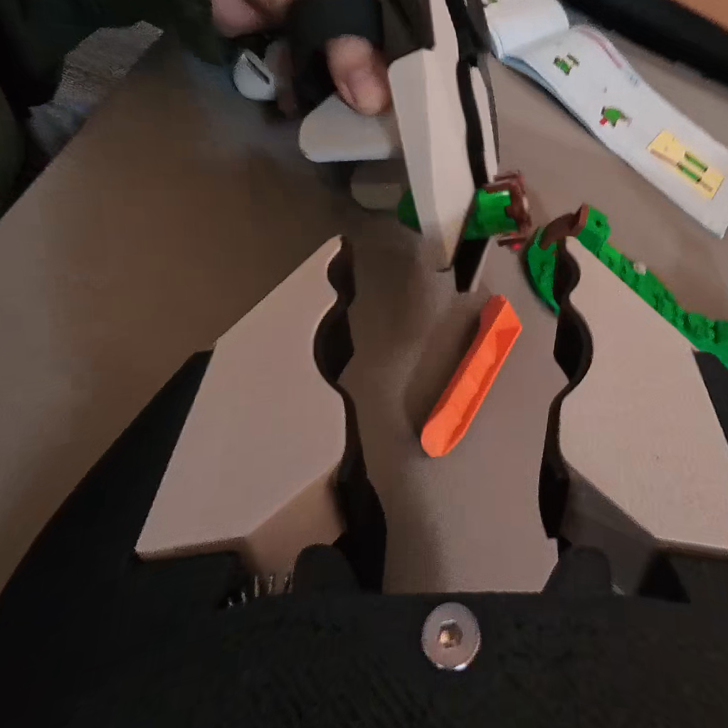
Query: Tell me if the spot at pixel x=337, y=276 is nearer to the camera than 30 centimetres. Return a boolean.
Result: true
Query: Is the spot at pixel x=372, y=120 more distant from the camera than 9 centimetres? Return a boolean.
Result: true
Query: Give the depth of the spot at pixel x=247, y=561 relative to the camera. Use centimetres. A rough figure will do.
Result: The spot at pixel x=247, y=561 appears at a camera distance of 7 centimetres.
